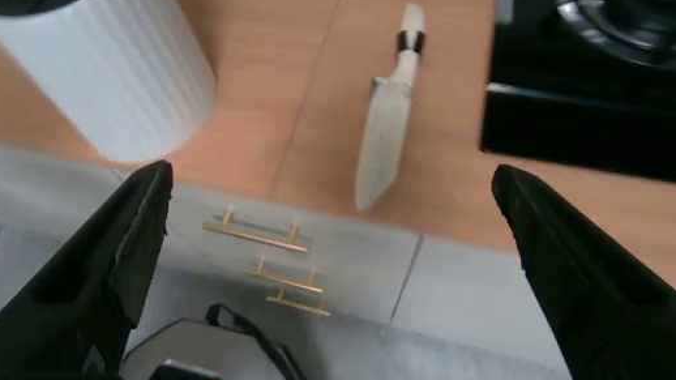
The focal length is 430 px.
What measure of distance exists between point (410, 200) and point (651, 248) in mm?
201

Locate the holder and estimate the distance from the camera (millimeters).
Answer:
[103, 48], 318 millimeters

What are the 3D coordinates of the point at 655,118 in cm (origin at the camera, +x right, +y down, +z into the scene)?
(29.7, -6.8, 42.0)

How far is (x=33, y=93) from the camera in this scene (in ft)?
1.52

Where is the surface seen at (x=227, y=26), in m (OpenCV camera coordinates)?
(-0.132, -0.194, 0.494)

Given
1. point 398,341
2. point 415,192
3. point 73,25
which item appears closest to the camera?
point 73,25

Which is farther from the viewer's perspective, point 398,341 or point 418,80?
point 398,341

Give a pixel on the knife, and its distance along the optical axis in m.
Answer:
(386,122), 0.415 m

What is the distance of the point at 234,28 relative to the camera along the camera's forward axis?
492 millimetres

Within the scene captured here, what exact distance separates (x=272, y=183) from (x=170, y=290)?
2.941 ft

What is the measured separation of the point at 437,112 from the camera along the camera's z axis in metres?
0.43

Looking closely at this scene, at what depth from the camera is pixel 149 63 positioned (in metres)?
0.36

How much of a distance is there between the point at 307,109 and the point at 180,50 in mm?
136

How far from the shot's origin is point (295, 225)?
1.689ft

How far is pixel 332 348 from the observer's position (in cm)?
106.9

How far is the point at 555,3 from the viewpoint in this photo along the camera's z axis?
47.8cm

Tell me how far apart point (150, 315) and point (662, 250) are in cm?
113.8

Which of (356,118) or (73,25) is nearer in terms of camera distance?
(73,25)

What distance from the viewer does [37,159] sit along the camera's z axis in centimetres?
51.6
